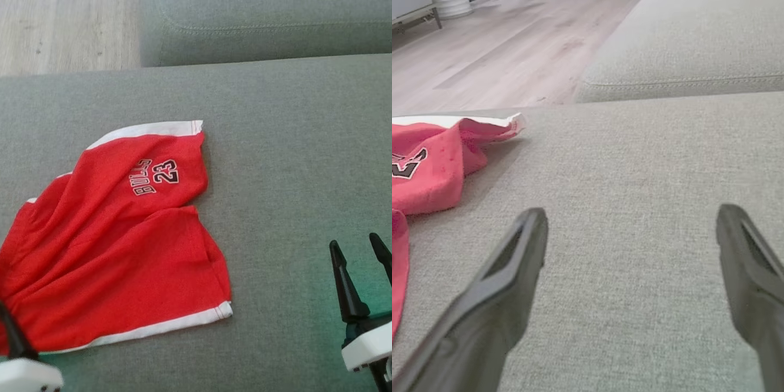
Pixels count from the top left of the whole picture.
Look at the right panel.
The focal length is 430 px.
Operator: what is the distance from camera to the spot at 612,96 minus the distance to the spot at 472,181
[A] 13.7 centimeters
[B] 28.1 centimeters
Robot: B
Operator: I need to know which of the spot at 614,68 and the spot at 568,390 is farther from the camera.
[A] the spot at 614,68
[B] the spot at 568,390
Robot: A
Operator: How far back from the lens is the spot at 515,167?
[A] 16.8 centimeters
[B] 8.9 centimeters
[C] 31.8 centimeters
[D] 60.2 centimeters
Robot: C
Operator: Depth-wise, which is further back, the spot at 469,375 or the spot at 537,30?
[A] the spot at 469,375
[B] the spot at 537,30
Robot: B
